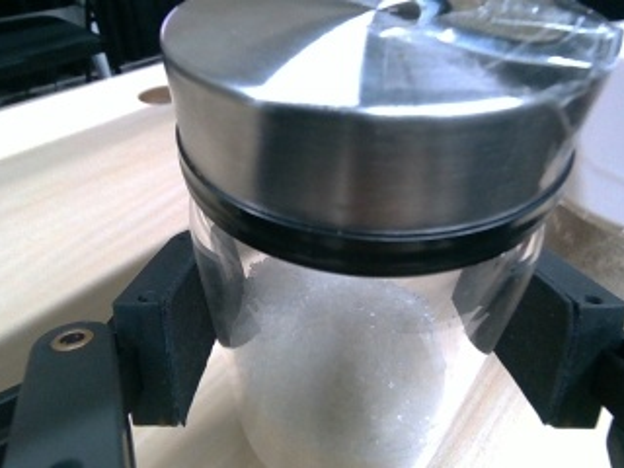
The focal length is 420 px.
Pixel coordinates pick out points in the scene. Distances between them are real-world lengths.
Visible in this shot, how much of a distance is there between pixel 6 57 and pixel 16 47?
7.9 cm

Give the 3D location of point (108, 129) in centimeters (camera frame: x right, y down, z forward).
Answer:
(-18.3, -9.4, 37.8)

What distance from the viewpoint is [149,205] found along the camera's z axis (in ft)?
0.974

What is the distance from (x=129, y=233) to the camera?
0.274 metres

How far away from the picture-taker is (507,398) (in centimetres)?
19.4

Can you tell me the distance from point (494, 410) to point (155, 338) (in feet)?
0.560

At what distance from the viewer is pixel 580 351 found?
7.6 cm

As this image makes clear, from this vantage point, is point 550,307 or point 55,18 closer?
point 550,307

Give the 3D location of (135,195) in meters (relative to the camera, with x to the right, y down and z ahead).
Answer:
(-0.127, -0.028, 0.305)

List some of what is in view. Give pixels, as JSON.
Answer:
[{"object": "steel-lidded jar", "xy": [371, 143]}]

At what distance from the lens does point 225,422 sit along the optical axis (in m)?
0.181

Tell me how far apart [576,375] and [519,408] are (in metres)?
0.133

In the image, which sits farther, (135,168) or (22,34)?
(22,34)

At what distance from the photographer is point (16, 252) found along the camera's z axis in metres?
0.258

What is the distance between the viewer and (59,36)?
4.039ft

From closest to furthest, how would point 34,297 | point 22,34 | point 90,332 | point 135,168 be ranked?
point 90,332, point 34,297, point 135,168, point 22,34

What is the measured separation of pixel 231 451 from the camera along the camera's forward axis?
173 millimetres

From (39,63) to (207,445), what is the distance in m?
1.312
